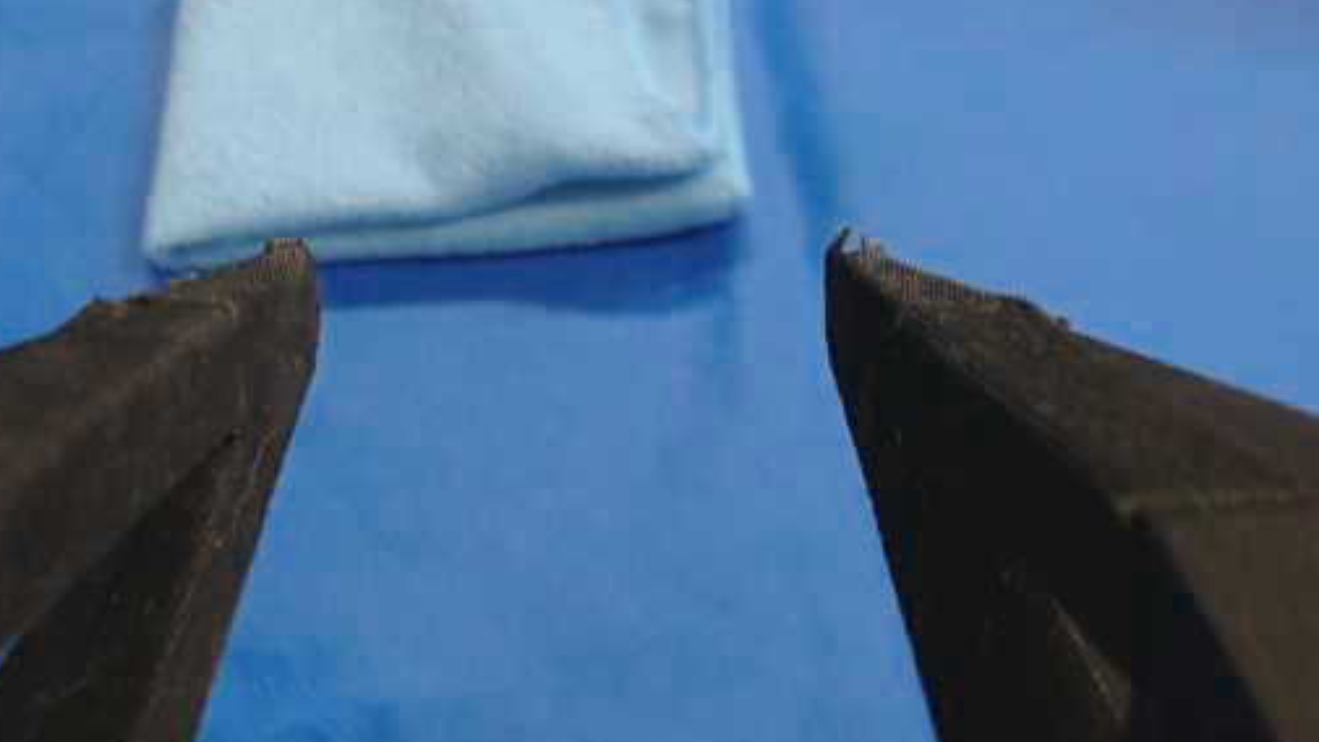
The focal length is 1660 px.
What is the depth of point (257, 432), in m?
0.15
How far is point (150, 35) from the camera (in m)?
0.47
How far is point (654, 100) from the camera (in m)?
0.42
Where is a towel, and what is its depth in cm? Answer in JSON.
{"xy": [440, 53], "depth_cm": 42.9}
